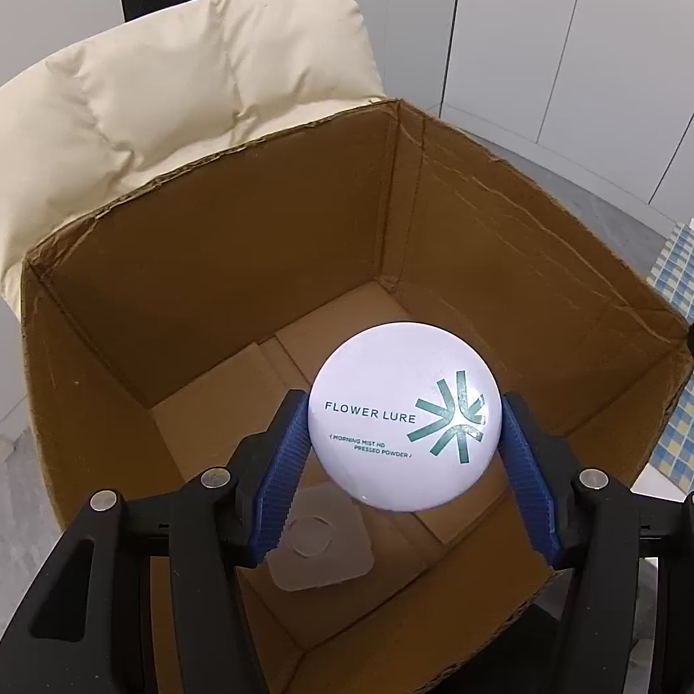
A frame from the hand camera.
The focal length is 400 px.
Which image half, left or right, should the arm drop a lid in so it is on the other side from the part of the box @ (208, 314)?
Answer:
right
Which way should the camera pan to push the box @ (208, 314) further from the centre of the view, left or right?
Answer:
right
